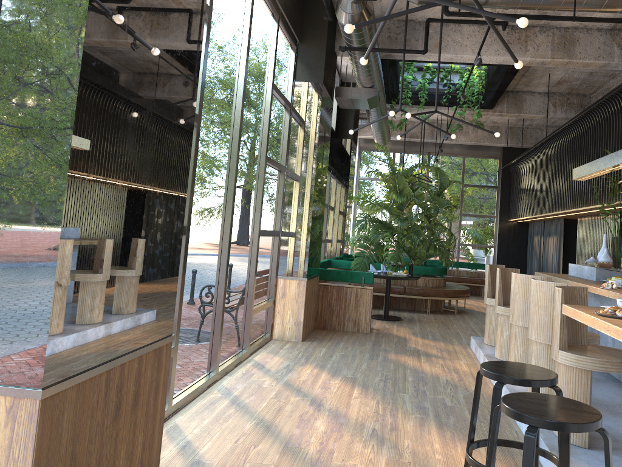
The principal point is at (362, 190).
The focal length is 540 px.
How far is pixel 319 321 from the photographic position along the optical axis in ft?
25.2

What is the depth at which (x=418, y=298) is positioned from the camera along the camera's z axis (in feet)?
32.7

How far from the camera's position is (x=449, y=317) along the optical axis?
32.3 feet

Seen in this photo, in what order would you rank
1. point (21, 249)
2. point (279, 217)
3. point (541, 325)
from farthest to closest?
point (279, 217)
point (541, 325)
point (21, 249)

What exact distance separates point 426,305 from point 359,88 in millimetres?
4713

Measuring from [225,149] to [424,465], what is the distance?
2.96 m

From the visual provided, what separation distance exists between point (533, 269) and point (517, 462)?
33.9 ft

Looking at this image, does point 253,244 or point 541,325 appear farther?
point 253,244

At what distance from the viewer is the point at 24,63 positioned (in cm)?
191

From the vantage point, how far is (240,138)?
16.2 feet

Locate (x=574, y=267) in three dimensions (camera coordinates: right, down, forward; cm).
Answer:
(271, 98, 688)

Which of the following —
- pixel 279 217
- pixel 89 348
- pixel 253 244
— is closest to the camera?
pixel 89 348

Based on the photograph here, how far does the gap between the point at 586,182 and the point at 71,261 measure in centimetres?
800

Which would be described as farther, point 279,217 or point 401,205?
point 401,205

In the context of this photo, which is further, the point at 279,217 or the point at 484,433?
the point at 279,217

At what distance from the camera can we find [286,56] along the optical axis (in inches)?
264

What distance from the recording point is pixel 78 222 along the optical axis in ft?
6.38

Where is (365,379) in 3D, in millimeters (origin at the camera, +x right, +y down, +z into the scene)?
(31, 1807, 5149)

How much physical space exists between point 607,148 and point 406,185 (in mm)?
4349

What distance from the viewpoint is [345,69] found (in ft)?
33.4

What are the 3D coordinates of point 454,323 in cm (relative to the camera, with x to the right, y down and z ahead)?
(156, 225, 915)

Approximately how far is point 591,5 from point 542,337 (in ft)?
9.53

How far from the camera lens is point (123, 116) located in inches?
86.3
